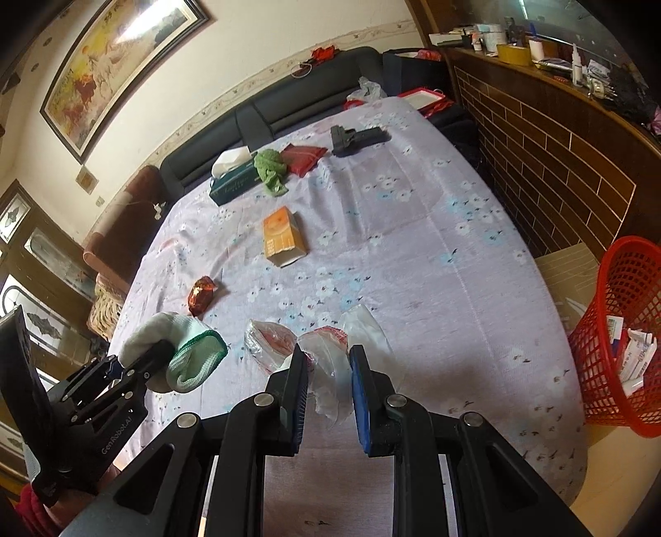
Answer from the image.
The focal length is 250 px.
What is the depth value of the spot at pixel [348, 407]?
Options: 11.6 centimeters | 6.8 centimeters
11.6 centimeters

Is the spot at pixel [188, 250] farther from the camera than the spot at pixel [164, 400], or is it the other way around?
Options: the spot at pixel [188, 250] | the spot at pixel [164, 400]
the spot at pixel [188, 250]

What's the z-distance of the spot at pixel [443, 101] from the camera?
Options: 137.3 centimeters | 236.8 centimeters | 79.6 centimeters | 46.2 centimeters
79.6 centimeters

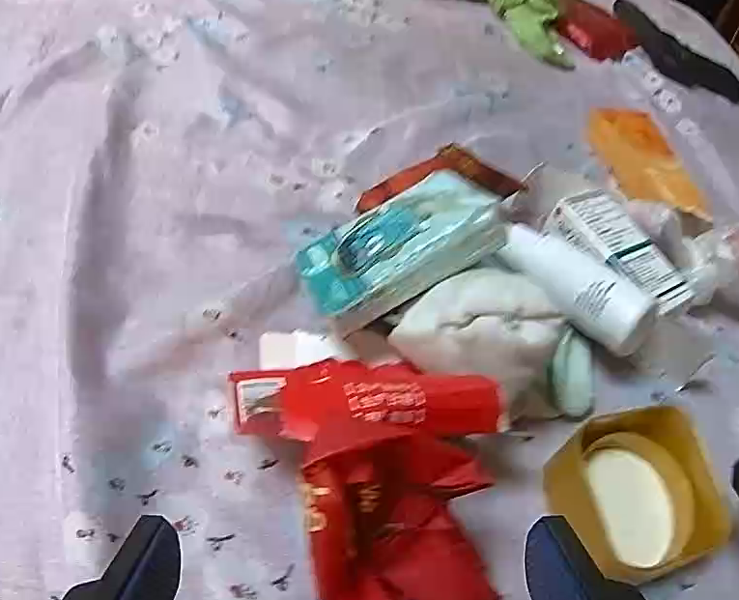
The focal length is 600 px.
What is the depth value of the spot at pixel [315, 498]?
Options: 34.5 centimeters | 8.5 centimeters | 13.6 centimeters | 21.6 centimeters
13.6 centimeters

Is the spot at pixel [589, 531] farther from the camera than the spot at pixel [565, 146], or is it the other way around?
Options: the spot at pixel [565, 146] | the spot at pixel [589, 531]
the spot at pixel [565, 146]

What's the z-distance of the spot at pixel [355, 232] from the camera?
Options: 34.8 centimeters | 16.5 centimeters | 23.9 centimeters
23.9 centimeters

